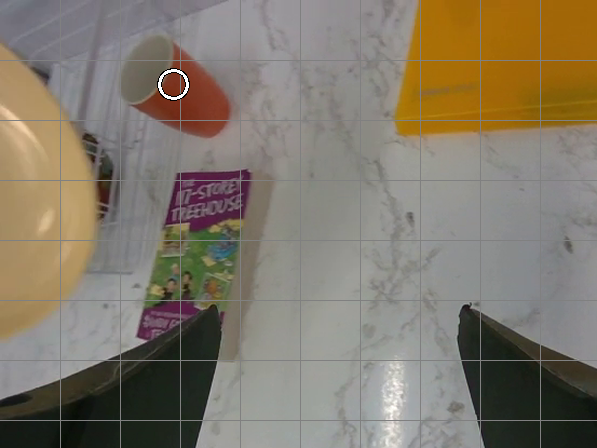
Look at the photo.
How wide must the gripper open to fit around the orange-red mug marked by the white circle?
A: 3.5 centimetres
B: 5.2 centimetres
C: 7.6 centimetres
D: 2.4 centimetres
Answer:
C
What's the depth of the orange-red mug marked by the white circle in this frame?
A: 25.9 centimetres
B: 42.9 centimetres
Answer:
B
